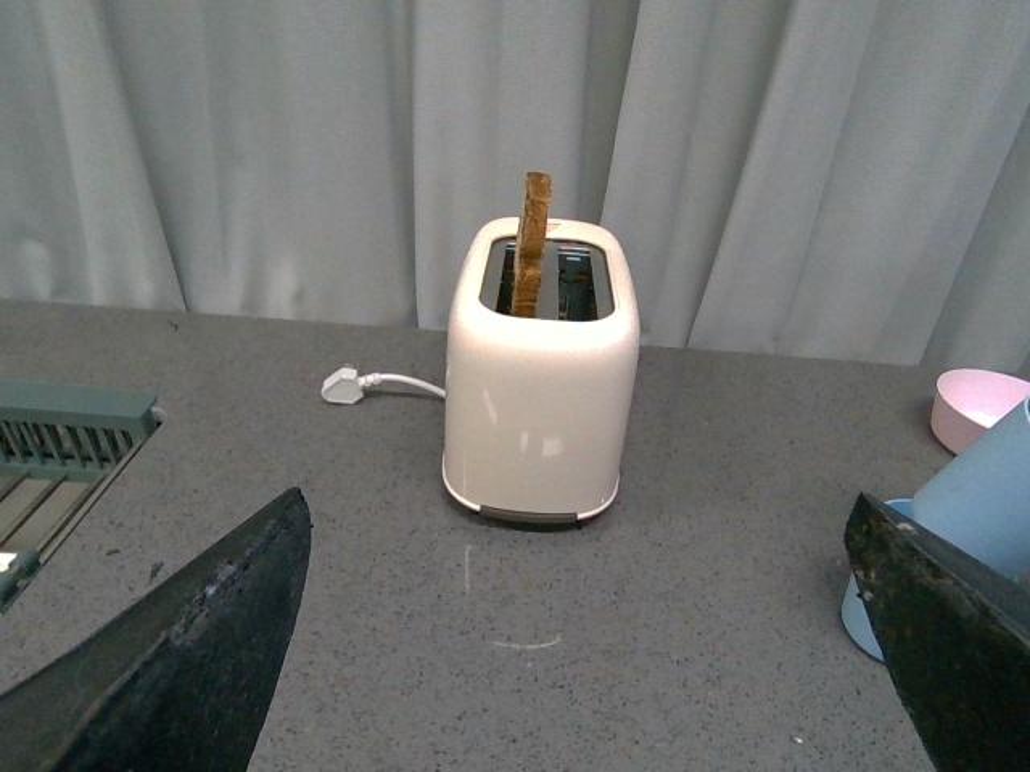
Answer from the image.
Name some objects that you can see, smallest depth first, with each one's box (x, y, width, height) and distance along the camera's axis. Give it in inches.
- blue cup: [842, 399, 188, 262], 13.0 in
- white toaster: [443, 217, 196, 306], 16.2 in
- green dish rack: [0, 381, 158, 232], 23.3 in
- pink bowl: [930, 368, 100, 87], 25.1 in

